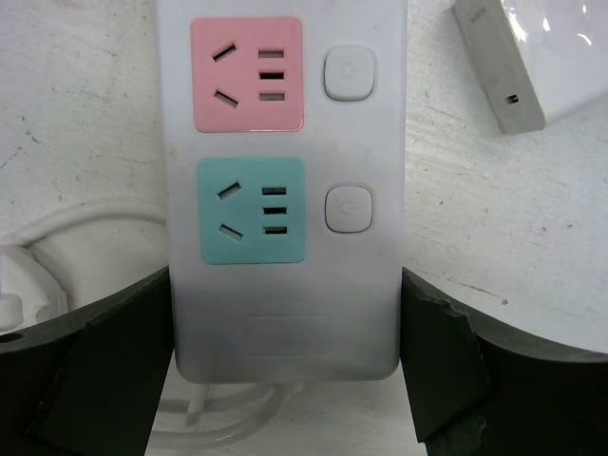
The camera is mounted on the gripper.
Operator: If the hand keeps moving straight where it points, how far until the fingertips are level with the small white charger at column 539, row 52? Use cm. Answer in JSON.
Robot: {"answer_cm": 3.8}
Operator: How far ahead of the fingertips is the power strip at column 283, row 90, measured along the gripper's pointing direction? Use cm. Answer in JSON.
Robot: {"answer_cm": 2.5}
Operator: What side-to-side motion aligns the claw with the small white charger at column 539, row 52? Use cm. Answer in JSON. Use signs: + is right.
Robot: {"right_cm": 8.1}
